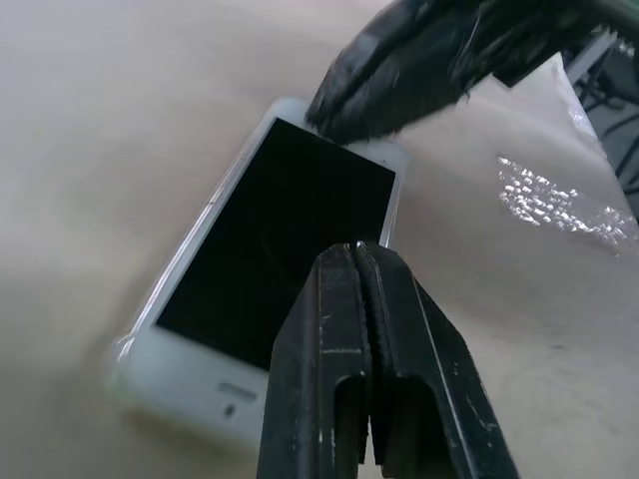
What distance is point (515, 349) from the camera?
0.417 feet

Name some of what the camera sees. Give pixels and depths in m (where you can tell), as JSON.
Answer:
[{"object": "phone", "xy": [269, 269]}, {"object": "case", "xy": [135, 339], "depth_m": 0.091}]

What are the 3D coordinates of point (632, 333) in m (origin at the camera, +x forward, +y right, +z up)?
(0.151, 0.122, -0.036)

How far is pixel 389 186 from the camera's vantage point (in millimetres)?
149

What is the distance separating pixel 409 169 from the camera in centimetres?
16.6

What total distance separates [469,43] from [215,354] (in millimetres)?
107

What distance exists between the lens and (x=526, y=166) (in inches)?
8.11

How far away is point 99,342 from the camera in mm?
91

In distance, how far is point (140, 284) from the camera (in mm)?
102

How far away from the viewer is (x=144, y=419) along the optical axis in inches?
3.33

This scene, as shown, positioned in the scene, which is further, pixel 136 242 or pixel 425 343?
pixel 136 242

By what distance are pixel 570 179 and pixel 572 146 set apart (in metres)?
0.042

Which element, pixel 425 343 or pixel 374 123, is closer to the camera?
pixel 425 343

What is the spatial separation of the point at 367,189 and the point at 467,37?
57mm

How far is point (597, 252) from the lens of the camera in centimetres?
17.9

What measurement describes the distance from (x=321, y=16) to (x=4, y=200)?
0.190 m

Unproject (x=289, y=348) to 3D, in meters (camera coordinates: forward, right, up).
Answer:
(0.063, -0.005, -0.017)
